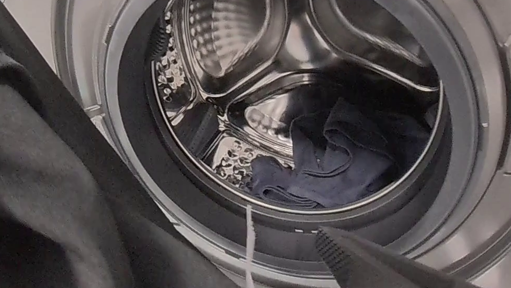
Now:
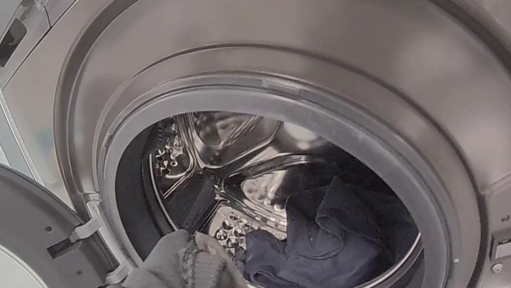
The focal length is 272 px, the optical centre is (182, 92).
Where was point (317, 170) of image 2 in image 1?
[321, 93]
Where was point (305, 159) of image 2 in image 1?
[308, 79]
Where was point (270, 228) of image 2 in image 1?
[276, 155]
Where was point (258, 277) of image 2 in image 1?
[268, 193]
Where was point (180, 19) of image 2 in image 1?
out of view
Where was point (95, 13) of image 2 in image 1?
out of view
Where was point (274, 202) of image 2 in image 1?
[278, 132]
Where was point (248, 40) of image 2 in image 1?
out of view
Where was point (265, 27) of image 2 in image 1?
out of view
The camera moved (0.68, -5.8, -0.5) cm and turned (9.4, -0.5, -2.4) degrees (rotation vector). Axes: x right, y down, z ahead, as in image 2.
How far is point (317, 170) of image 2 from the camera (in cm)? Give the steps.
Same point in image 1: (321, 93)
Lens distortion: too large to triangulate
Estimated depth ≈ 45.2 cm
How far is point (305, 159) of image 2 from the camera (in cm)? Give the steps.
Same point in image 1: (308, 79)
Lens distortion: too large to triangulate
Estimated depth ≈ 44.8 cm
